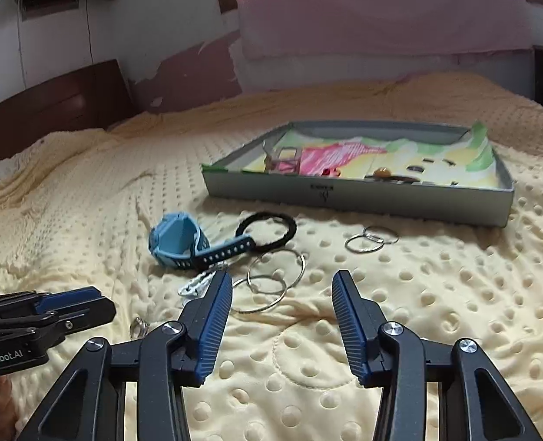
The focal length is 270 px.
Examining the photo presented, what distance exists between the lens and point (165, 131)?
1.134m

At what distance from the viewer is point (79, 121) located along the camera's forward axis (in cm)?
117.6

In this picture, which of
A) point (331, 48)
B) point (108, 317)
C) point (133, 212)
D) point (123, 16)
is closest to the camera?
point (108, 317)

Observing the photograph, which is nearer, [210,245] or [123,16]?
[210,245]

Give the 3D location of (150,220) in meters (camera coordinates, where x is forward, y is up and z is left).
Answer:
(0.312, -0.001, 0.152)

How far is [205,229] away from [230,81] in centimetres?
121.9

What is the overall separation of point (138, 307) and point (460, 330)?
234 mm

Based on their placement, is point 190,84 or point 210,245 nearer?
point 210,245

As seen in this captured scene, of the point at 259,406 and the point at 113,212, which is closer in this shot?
the point at 259,406

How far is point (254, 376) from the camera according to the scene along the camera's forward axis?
127mm

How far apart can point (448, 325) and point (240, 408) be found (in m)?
0.118

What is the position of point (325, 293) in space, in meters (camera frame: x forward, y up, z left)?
(0.162, -0.046, -0.034)

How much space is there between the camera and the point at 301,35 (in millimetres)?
957

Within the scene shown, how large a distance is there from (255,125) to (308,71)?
0.538 m

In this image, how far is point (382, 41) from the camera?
0.837 m

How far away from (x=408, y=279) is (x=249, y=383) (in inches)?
4.36

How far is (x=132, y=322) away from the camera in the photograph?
19.0 centimetres

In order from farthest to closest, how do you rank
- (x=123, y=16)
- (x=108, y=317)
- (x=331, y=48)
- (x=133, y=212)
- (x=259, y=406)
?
(x=123, y=16) → (x=331, y=48) → (x=133, y=212) → (x=108, y=317) → (x=259, y=406)

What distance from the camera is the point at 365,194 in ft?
0.734

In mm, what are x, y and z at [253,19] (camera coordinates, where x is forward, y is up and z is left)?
(985, 929, 92)

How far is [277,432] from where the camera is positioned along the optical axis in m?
0.099

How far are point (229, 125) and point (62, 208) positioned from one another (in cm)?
61.4

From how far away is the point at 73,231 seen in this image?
1.025 ft
